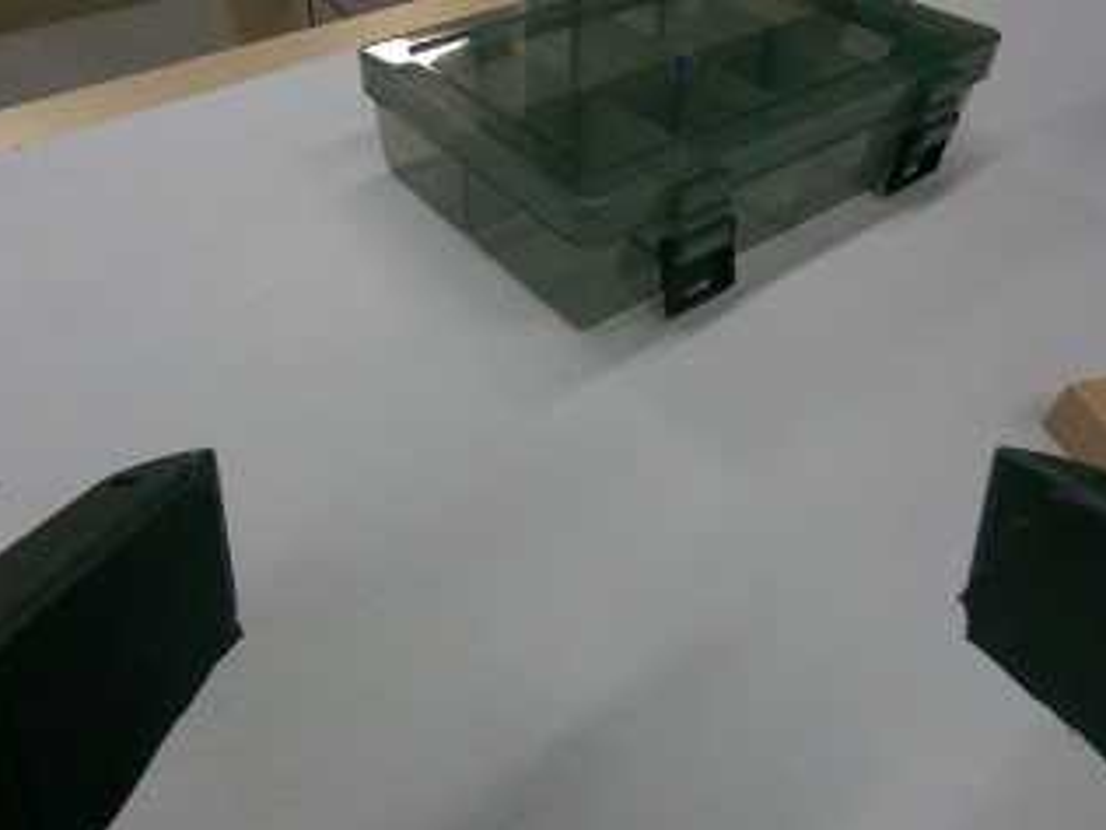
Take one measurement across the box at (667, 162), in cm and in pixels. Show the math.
Actual span: about 20.9 cm
Endpoints: (390, 162), (936, 162)
Span in the image = 936 - 390 = 546 px
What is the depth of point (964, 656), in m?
0.166
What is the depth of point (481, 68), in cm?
27.9
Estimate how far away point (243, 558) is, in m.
0.182
